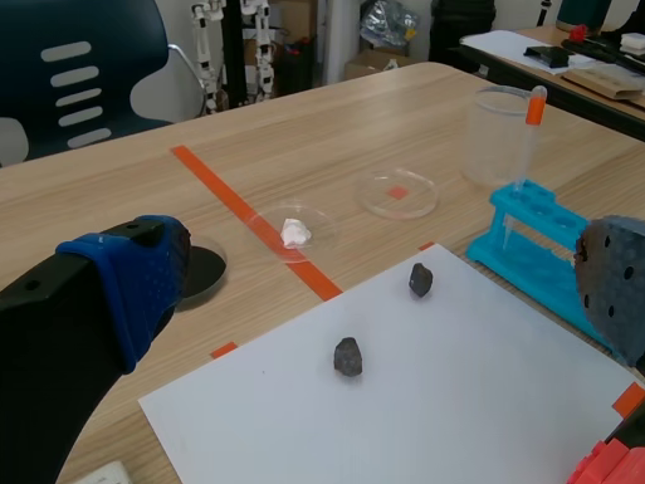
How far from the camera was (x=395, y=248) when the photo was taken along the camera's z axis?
46.7 centimetres

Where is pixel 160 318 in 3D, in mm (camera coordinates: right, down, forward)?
(-34, 16, 104)

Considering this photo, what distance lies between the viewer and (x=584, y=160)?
2.038 feet

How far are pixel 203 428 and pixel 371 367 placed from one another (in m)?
0.122

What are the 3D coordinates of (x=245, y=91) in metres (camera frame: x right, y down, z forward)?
(-0.325, -0.642, 2.107)

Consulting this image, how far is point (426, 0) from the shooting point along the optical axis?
2.257 m

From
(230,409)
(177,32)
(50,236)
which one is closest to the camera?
(230,409)

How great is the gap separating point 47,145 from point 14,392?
49.55 inches

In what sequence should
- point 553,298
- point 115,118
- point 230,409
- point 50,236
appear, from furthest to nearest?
point 115,118 → point 50,236 → point 553,298 → point 230,409

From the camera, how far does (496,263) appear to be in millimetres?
432

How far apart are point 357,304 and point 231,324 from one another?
0.102 meters

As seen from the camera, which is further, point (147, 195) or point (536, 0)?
point (536, 0)

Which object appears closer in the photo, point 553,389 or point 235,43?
point 553,389

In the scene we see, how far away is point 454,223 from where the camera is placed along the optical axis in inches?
19.74

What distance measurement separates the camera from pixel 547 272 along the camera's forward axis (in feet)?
1.386

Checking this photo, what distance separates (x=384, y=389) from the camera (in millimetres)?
343

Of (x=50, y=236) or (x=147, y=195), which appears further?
(x=147, y=195)

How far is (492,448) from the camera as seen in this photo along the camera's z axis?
1.017ft

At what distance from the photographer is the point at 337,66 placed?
7.292ft

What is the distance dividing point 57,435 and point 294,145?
569mm

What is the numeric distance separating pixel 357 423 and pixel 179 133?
45.6cm

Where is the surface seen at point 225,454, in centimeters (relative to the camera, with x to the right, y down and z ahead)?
(-5.9, 13.0, 30.4)

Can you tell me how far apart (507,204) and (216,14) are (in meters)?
1.711
